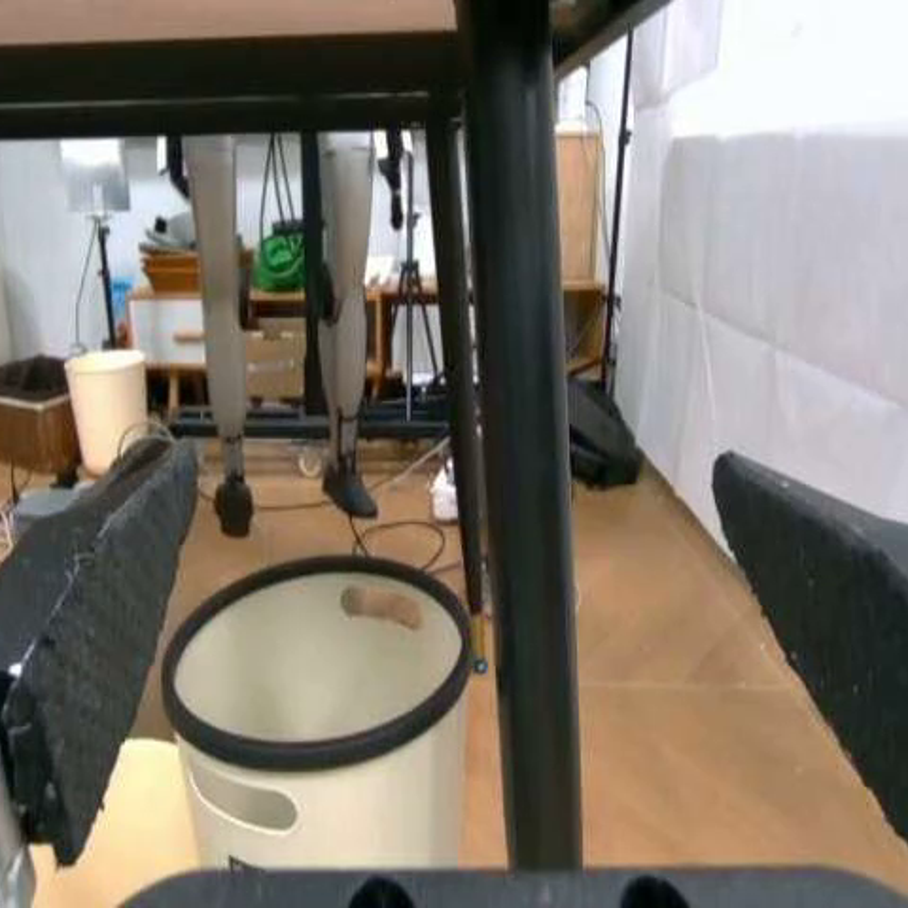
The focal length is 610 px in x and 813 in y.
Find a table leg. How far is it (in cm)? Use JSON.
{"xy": [507, 67], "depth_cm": 28.2}
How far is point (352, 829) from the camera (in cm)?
37.1
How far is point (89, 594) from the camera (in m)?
0.082
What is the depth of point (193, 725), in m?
0.376
